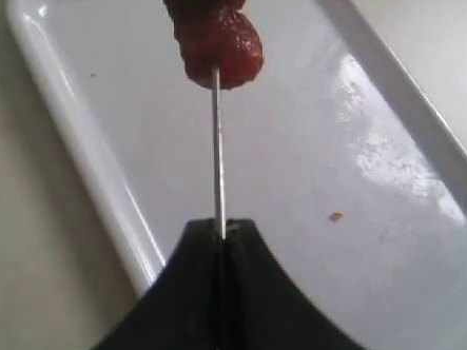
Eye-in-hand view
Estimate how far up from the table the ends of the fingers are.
101mm
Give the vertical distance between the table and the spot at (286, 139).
0mm
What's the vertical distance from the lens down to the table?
215mm
